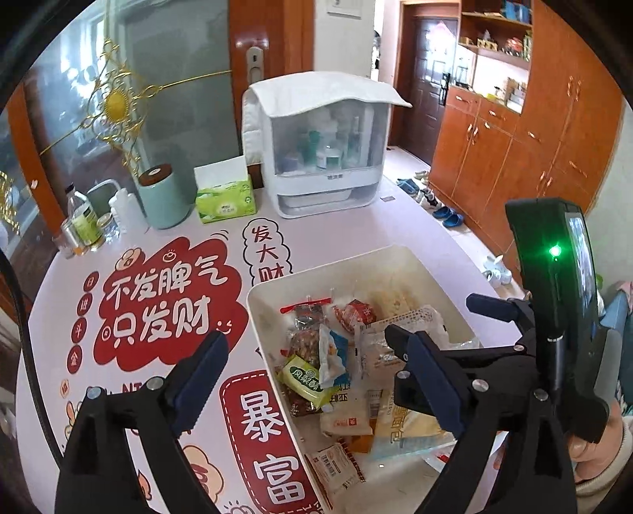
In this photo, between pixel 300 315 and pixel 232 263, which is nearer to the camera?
pixel 300 315

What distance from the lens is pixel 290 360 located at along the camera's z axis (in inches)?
10.86

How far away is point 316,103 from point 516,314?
0.396 meters

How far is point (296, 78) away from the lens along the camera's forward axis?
12.89 inches

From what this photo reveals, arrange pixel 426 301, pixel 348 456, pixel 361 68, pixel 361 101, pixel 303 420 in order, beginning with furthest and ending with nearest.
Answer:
1. pixel 361 68
2. pixel 361 101
3. pixel 426 301
4. pixel 303 420
5. pixel 348 456

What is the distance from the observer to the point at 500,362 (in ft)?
0.284

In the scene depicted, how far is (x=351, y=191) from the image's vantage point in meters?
0.526

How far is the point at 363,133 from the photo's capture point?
1.392 feet

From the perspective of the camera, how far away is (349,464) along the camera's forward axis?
209 millimetres

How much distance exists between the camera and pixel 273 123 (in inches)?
13.82

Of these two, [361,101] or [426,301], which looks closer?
[426,301]

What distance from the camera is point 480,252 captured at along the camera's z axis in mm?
1526

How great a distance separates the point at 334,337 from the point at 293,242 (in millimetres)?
237

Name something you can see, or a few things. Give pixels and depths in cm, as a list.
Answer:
- printed tablecloth [166,301]: 37.5 cm

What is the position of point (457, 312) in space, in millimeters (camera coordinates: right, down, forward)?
(183, 58, 271)

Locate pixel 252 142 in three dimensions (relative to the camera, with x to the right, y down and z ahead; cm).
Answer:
(-14.0, -28.2, 48.4)

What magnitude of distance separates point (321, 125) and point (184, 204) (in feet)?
1.206

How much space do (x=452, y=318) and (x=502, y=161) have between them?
5.412ft
